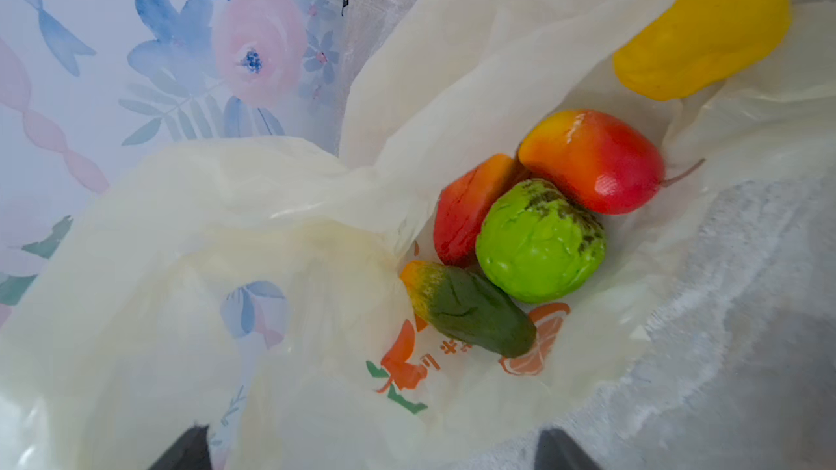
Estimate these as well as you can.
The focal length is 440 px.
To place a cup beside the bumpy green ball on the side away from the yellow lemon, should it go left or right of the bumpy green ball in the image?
left

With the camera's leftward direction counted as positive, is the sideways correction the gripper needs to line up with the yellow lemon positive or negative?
negative

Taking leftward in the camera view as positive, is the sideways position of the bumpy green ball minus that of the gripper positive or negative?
negative

